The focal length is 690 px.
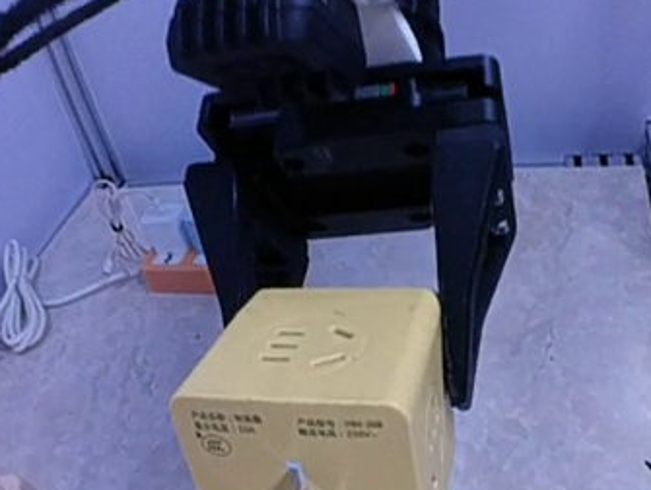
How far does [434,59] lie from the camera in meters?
0.220

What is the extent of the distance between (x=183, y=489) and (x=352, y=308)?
0.378 metres

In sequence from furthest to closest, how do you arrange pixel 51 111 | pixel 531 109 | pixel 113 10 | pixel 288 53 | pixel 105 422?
pixel 51 111
pixel 113 10
pixel 531 109
pixel 105 422
pixel 288 53

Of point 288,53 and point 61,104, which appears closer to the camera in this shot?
point 288,53

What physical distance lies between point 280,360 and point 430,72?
3.88 inches

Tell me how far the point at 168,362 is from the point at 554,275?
14.04 inches

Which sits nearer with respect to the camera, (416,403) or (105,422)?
(416,403)

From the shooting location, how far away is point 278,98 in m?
0.208

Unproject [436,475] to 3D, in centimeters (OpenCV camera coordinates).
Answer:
(2.7, 6.0, 17.0)

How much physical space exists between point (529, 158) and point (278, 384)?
0.707 m

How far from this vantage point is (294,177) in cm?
22.8

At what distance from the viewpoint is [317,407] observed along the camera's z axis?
0.485ft

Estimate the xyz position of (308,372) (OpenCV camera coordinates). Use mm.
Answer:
(-4, 29, 159)

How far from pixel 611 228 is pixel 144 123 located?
629 mm

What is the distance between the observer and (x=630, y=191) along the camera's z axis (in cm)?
64.6

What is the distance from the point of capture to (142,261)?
69.9 centimetres

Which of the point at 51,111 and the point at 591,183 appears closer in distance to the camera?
the point at 591,183

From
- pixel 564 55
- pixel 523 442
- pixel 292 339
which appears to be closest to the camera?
pixel 292 339

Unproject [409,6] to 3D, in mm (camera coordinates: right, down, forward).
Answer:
(24, -72, 198)

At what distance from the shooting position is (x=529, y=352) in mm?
519

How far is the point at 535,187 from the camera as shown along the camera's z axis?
27.11 inches

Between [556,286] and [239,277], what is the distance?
42.5cm

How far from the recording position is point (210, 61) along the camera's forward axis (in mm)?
144
